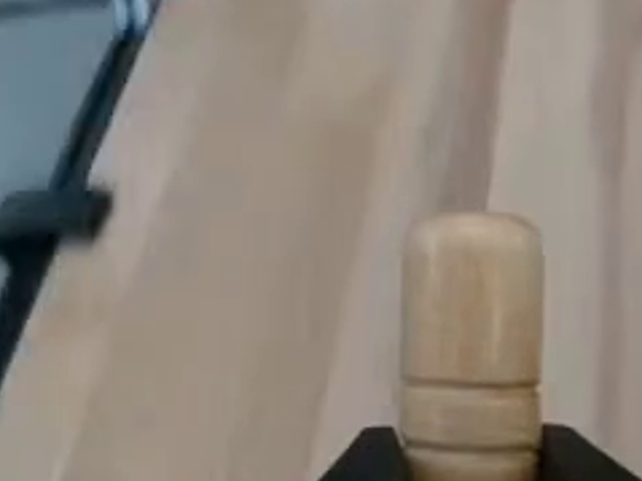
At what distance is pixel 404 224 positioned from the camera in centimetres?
31.9

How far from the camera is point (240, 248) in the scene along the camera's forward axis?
0.340m

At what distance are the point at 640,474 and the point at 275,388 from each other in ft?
0.405

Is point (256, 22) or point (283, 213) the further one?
point (256, 22)

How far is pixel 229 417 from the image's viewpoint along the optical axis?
29.6cm

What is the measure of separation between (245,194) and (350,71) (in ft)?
0.236

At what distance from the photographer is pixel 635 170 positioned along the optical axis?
296mm

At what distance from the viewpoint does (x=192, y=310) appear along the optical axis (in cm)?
33.0

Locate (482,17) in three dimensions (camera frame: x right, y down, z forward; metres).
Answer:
(0.068, -0.093, 0.368)

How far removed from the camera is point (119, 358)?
0.329m

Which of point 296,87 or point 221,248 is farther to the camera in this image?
point 296,87

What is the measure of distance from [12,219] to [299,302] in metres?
0.149

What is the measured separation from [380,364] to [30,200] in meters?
0.188

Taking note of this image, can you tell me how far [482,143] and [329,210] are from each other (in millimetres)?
63

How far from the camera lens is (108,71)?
43.9 cm

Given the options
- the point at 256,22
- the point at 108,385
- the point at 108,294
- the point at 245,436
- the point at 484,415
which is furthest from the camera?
the point at 256,22

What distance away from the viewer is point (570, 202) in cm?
29.8

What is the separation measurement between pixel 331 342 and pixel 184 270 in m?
0.077

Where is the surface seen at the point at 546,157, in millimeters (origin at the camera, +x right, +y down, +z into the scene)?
(82, -30, 313)

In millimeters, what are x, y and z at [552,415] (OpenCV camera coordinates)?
(70, 53, 255)

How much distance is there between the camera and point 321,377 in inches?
11.52

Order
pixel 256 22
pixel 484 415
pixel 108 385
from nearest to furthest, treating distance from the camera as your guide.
pixel 484 415 < pixel 108 385 < pixel 256 22

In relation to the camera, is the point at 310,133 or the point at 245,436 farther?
the point at 310,133
